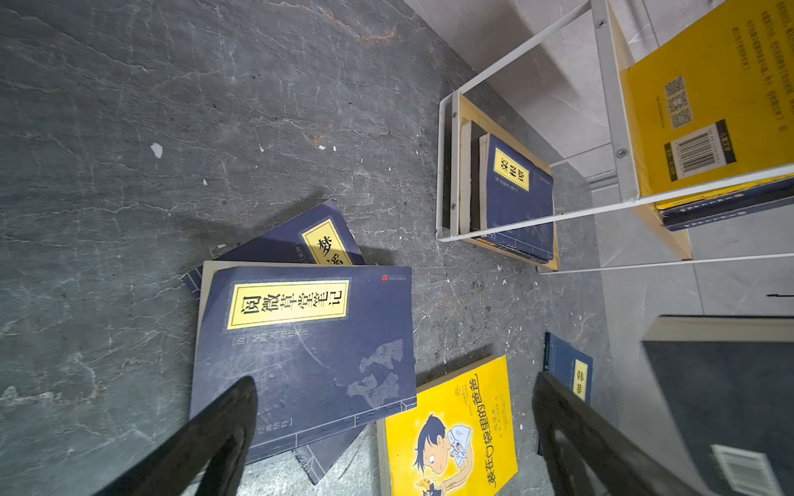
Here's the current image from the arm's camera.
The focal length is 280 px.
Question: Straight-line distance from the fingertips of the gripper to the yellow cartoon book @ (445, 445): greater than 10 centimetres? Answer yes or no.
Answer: yes

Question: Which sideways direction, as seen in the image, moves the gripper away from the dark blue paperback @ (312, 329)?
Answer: right

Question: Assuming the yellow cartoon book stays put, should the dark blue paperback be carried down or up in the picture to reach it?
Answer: down

